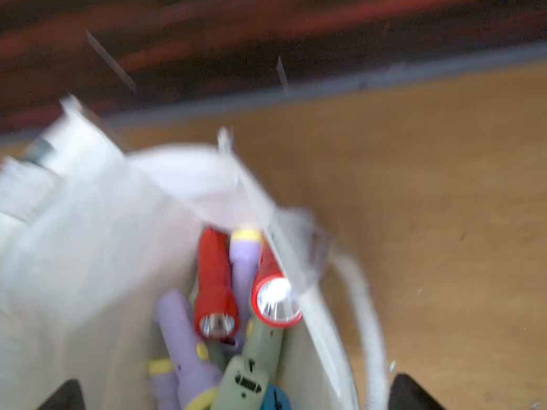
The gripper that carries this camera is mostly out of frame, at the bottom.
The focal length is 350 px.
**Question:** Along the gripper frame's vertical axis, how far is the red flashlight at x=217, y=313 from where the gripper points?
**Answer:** Down by 16.5 centimetres.

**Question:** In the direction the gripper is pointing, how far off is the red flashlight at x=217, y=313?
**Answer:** 20.3 centimetres.

